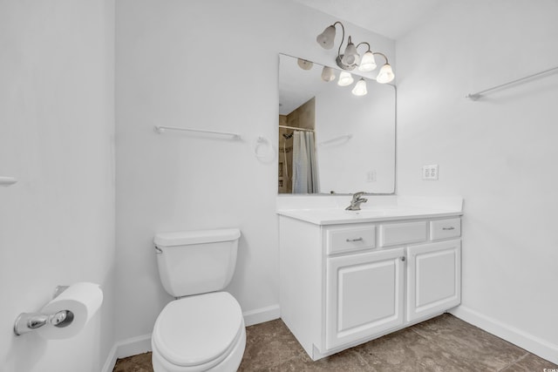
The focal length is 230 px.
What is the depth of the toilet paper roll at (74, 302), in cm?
58.4
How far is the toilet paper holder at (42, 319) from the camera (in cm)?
54.7
